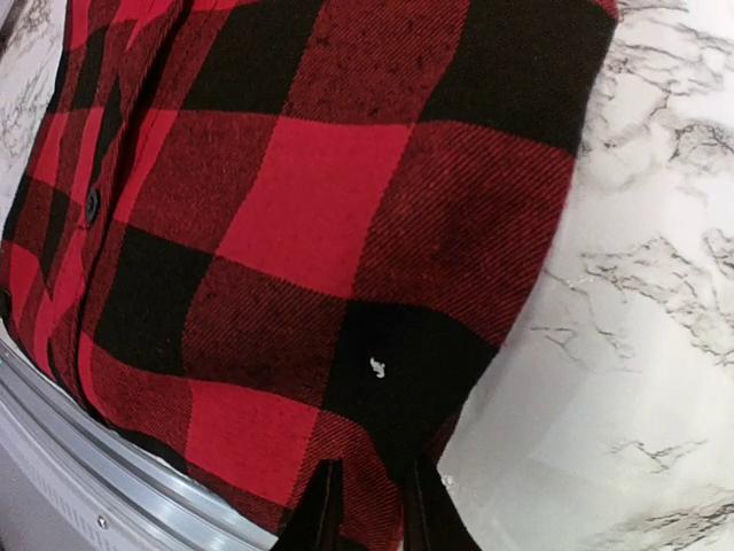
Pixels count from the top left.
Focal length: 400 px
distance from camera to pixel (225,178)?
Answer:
0.102 meters
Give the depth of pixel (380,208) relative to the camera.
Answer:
0.083 meters
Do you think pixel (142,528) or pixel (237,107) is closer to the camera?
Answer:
Pixel (237,107)
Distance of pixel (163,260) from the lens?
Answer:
0.105 meters
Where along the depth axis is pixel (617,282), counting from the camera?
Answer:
0.095 meters
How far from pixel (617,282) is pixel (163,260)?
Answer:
0.130 meters
